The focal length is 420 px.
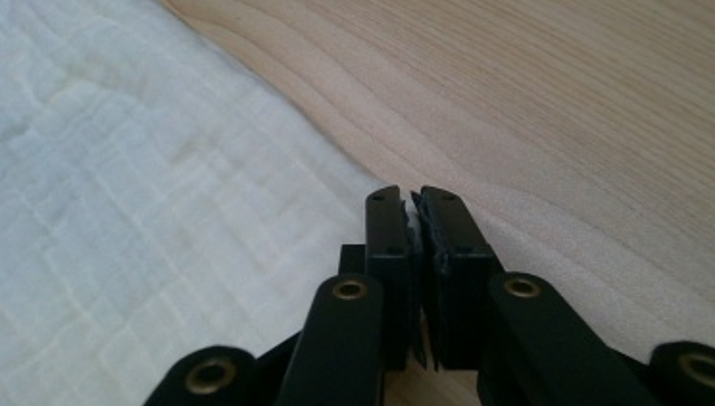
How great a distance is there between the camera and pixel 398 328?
0.074 m

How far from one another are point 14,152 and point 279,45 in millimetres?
101

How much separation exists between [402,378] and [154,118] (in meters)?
0.118

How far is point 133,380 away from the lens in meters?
0.114

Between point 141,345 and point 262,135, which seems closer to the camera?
point 141,345

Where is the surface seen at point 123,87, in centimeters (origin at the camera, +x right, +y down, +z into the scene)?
(-8.6, -4.3, 15.6)

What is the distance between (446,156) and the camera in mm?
125

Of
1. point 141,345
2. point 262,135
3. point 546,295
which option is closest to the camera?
point 546,295

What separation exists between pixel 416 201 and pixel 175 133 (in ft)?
0.299

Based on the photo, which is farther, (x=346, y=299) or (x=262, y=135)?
(x=262, y=135)

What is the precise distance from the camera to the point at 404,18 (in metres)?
0.148

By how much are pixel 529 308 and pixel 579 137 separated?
0.257ft

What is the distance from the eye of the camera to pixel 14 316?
12.6cm

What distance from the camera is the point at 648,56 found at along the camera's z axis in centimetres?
12.7

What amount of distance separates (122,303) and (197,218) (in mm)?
31

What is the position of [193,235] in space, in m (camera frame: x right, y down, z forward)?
(-0.049, 0.010, 0.128)

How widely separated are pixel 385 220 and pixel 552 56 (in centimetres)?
9.1

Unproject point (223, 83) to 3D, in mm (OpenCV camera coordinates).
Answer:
(-47, -43, 149)

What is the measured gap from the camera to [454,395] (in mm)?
99

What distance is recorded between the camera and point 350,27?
5.93 inches

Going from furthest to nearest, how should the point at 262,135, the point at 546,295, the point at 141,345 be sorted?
the point at 262,135
the point at 141,345
the point at 546,295

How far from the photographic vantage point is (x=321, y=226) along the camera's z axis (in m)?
0.120
